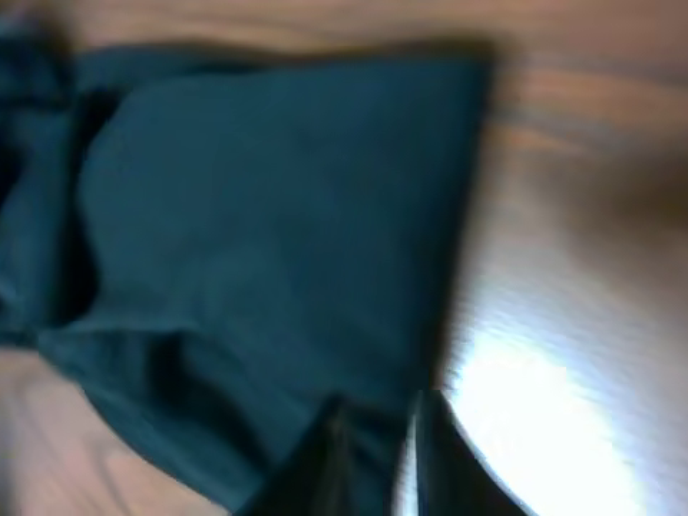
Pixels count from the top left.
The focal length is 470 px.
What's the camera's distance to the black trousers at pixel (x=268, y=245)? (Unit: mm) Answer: The black trousers at pixel (x=268, y=245) sits about 203 millimetres away.
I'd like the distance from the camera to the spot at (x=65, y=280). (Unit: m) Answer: 0.277 metres.
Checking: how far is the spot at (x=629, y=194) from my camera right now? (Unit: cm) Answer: Roughly 12.8 centimetres from the viewpoint.
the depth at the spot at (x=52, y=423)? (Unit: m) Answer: Around 0.348 metres.
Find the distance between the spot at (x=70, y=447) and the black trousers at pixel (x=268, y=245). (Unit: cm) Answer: Estimated: 24.6 centimetres.
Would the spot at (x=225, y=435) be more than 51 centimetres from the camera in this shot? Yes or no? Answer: No
